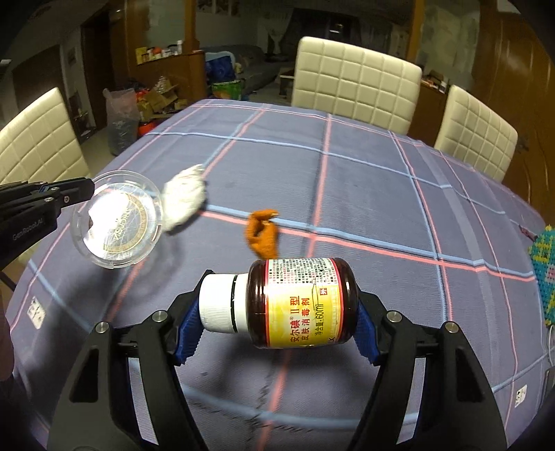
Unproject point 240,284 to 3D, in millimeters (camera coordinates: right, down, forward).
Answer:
(-16, 27, 90)

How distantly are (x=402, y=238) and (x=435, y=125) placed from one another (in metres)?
1.899

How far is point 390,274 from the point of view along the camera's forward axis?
0.181 meters

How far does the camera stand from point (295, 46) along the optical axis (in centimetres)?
426.6

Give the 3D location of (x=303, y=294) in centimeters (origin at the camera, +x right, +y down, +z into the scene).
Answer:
(1.0, 2.8, 8.0)

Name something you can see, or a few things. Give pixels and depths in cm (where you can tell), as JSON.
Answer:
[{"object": "brown bottle", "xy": [298, 301], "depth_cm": 7.8}, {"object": "beaded mat", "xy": [544, 277]}, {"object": "lid", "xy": [118, 225], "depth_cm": 14.4}]

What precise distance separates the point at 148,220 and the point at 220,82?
8.869 ft

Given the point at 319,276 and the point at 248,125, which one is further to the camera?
the point at 248,125

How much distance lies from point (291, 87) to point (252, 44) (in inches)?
114.12

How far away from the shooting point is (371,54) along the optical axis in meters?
0.452

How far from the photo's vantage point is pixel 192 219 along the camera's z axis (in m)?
0.211

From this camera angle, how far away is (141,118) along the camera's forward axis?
5.786 ft

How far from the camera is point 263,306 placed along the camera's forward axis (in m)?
0.078

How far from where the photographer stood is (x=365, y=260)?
0.628 feet

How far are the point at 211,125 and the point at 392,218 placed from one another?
1.161ft

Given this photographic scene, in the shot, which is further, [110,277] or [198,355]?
[110,277]

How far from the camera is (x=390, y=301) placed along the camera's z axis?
0.162m

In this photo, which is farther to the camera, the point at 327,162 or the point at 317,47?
the point at 317,47
